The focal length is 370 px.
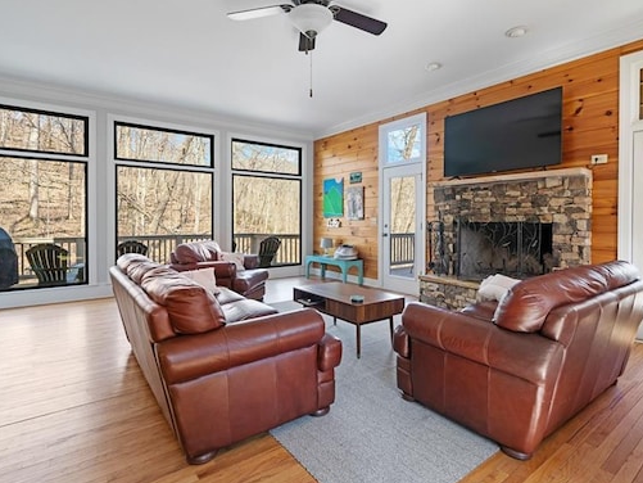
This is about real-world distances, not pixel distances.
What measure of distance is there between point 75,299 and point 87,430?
3.97 m

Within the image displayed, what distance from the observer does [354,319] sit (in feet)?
10.3

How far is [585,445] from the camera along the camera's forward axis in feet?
6.31

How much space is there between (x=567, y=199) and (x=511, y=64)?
1.76 metres

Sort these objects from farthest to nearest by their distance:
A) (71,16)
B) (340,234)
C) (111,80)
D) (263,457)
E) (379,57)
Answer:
(340,234)
(111,80)
(379,57)
(71,16)
(263,457)

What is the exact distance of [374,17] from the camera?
3307 mm

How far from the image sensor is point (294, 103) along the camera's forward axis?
19.1 ft

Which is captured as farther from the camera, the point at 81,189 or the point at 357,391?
the point at 81,189

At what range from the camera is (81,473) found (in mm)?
1879

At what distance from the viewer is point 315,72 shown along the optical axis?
15.0 ft

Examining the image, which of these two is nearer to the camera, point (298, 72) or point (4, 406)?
point (4, 406)

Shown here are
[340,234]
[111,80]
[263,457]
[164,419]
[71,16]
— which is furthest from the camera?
[340,234]

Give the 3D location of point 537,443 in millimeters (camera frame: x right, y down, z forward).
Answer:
(1073, 1000, 1797)

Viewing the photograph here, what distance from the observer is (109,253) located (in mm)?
5846

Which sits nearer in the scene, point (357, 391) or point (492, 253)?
point (357, 391)

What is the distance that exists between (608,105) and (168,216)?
6278 mm

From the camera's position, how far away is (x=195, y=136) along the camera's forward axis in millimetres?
6548

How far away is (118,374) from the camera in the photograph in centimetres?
302

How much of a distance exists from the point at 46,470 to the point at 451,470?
77.0 inches

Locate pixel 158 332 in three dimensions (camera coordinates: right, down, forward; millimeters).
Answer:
(-767, 426, 1811)

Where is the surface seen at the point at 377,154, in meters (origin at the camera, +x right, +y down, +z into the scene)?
(0.99, -1.50, 6.26)

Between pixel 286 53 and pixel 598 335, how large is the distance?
12.7 ft

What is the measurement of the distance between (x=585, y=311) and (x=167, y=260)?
613 centimetres
